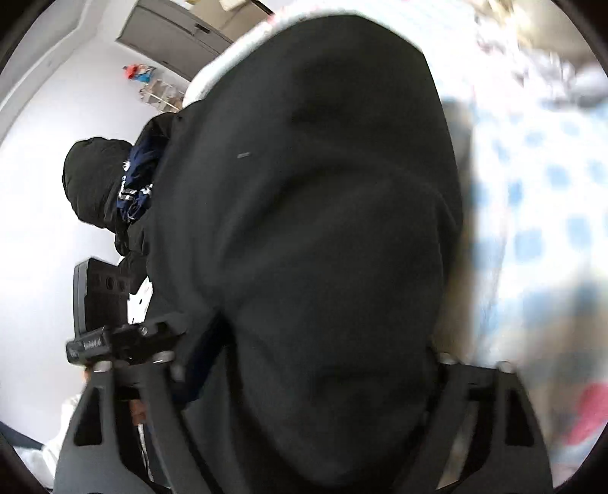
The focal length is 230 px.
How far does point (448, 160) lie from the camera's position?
9.3 cm

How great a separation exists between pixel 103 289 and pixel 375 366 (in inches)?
10.10

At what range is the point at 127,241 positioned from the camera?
0.470 m

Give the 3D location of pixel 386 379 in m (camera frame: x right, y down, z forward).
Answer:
(0.030, 0.046, 0.070)

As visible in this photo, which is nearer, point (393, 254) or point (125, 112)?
point (393, 254)

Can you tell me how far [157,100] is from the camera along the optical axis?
2078 mm

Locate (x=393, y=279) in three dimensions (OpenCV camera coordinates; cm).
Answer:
(3.1, 1.0, 7.6)

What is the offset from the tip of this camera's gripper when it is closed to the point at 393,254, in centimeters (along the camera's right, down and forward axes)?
(3.0, -3.5, -5.2)

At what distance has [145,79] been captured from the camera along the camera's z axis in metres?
1.862

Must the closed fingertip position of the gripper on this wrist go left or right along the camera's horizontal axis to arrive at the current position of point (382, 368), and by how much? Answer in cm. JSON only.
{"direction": "right", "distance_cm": 2.7}

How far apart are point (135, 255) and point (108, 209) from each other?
0.180 m

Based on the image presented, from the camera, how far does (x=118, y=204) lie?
416 millimetres

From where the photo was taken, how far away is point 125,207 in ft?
1.363

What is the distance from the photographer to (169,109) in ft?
7.318

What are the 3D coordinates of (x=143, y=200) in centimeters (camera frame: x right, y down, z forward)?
(-33.4, -10.2, 39.9)

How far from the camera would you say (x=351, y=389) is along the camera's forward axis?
0.070 m

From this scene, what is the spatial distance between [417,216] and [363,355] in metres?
0.053

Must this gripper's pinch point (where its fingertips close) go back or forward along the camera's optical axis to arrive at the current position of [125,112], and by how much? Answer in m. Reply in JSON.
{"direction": "forward", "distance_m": 1.649}

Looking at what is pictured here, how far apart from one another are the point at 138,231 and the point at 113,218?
158mm

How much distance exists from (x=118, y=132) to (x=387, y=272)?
9.864 feet

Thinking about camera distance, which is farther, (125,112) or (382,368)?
(125,112)

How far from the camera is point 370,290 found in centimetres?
7.5

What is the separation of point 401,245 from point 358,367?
0.045 metres
